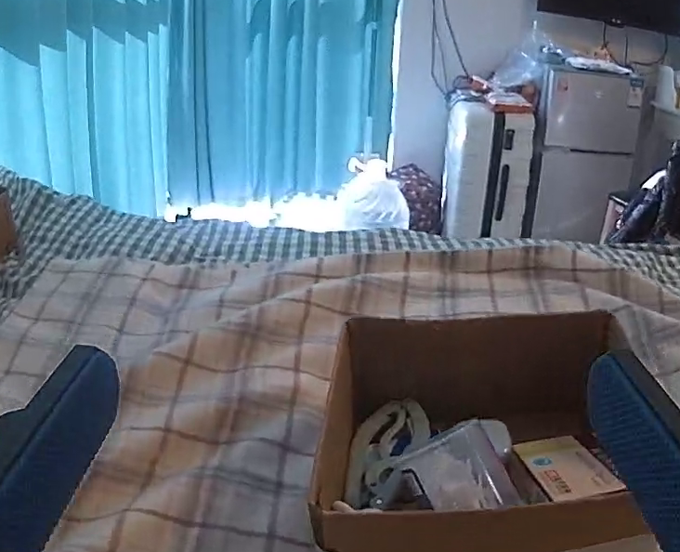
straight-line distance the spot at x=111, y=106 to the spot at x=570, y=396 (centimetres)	164
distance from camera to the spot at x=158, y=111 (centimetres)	210
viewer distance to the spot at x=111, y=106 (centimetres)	166
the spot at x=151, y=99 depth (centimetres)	198
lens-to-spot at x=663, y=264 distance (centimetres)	73
